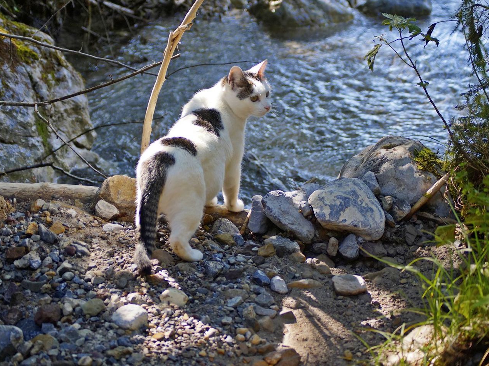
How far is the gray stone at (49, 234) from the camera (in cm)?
292.0
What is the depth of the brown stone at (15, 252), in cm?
273.6
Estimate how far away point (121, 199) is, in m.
3.496
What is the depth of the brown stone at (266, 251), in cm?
316.0
